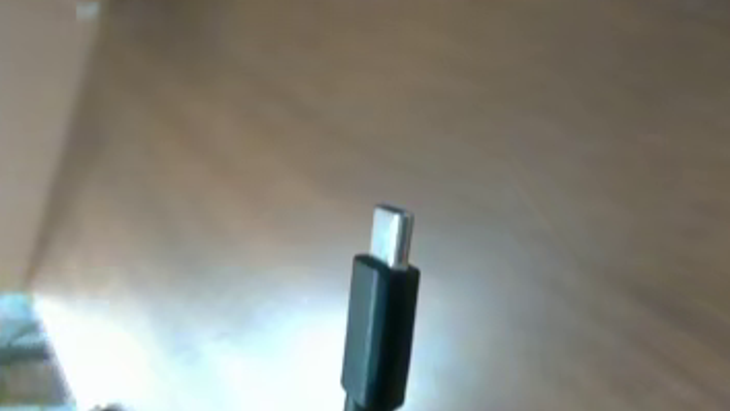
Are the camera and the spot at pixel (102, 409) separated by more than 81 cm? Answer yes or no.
No.

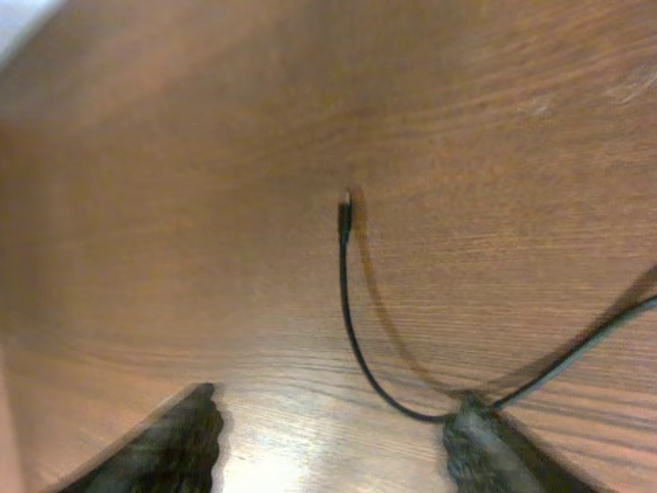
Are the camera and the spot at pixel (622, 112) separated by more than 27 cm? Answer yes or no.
No.

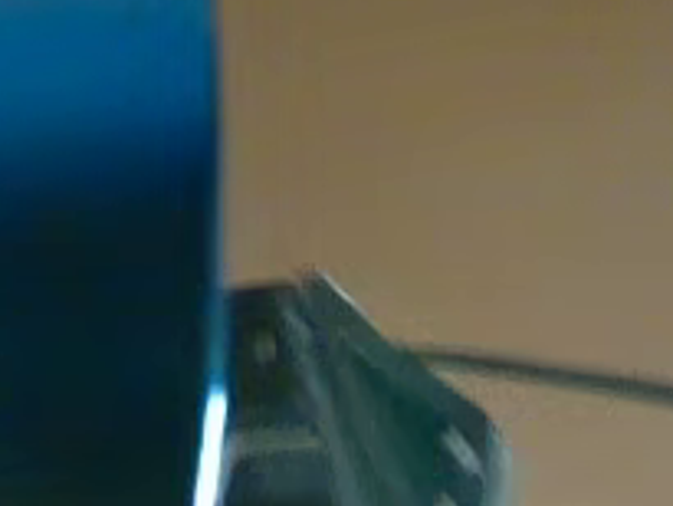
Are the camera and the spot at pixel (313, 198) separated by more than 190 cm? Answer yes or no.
No.

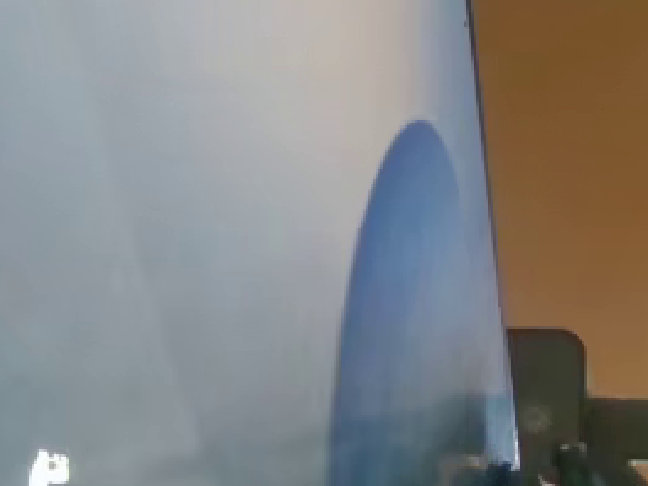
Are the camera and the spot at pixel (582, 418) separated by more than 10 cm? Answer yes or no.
Yes.

